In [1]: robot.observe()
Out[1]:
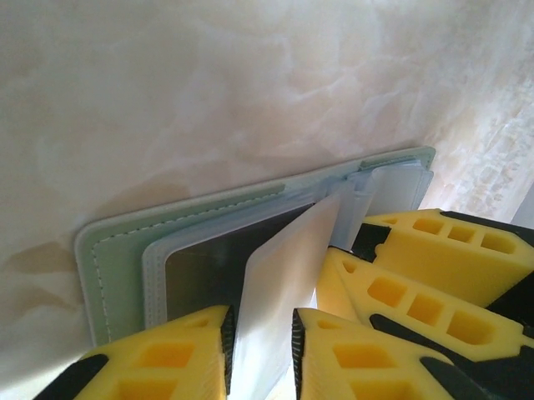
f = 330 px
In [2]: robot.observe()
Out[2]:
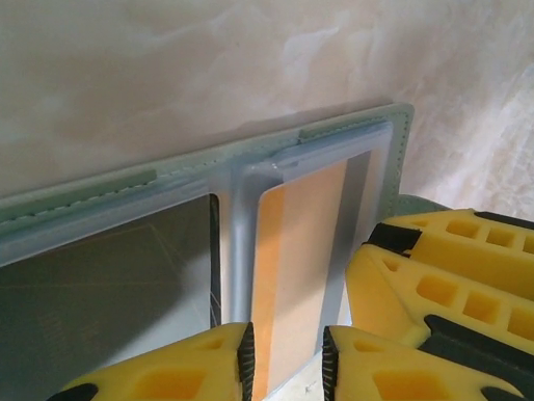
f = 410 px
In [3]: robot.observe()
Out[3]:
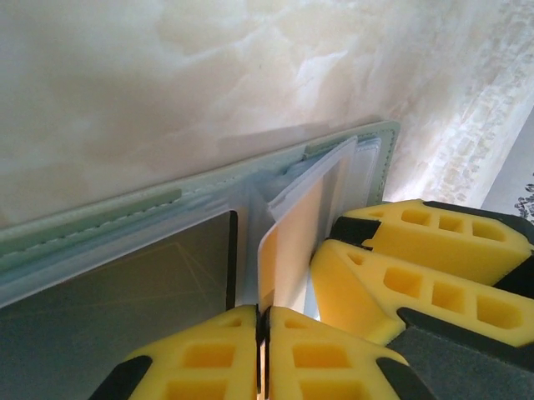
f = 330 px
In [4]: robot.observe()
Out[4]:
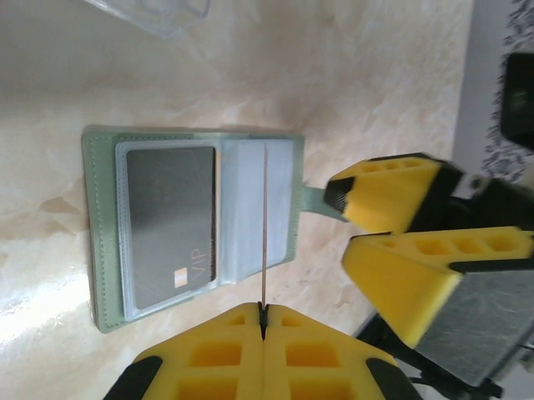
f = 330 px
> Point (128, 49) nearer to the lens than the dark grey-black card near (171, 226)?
yes
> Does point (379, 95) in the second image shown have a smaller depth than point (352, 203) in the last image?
yes
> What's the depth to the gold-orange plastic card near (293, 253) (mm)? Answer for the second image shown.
130 mm
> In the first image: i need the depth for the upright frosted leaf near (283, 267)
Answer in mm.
97 mm
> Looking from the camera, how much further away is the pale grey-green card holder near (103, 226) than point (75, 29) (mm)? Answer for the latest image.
21 mm
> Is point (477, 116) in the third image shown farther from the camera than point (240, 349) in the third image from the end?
yes
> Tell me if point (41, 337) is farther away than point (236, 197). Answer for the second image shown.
no
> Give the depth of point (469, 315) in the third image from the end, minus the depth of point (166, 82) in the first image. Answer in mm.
41 mm
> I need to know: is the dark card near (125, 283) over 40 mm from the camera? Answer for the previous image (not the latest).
yes
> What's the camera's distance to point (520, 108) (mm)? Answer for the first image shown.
251 mm
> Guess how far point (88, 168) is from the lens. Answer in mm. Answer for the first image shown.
64 mm
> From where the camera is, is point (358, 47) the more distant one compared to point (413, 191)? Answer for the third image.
no
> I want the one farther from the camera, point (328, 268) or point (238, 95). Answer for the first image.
point (328, 268)
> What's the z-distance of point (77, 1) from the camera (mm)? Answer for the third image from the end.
67 mm
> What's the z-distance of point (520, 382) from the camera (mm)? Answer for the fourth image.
357 mm
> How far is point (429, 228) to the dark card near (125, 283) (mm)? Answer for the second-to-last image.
101 mm
